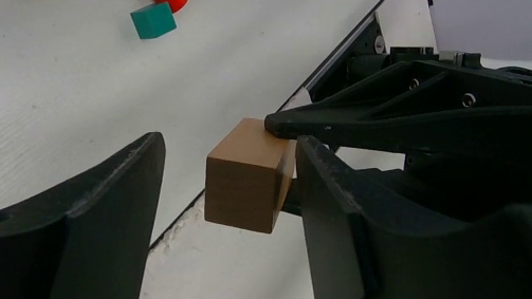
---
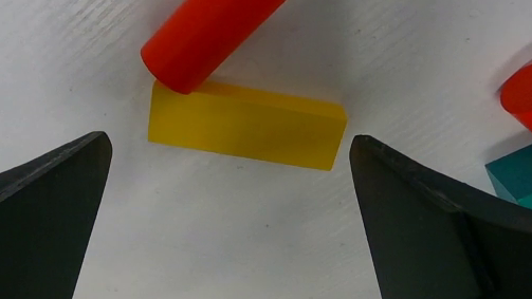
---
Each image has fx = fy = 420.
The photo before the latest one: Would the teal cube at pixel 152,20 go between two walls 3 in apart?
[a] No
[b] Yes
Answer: b
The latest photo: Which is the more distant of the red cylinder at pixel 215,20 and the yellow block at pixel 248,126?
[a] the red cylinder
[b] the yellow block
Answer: b
